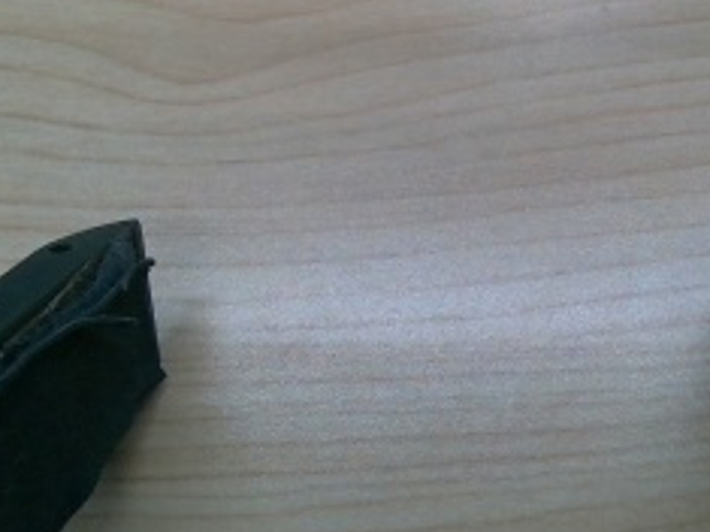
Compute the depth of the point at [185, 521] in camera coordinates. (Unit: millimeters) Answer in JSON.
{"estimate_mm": 92}
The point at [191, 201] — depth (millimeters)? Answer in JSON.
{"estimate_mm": 110}
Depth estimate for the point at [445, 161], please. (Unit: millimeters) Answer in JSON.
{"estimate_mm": 108}
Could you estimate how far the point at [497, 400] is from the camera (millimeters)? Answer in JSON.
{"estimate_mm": 93}
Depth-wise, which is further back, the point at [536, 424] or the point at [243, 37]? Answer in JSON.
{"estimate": "point at [243, 37]"}
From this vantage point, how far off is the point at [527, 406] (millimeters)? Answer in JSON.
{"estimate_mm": 93}
